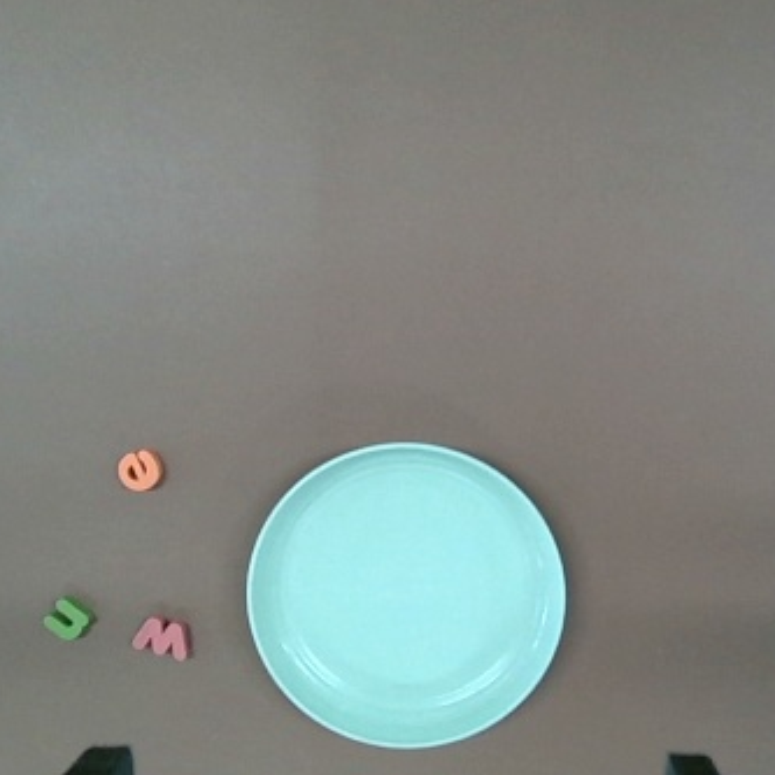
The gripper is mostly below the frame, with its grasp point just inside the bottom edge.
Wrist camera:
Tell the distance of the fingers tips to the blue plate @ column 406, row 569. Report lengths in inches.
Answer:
I estimate 16.5 inches.
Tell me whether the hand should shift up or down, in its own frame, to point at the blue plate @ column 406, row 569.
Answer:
You'd move down.
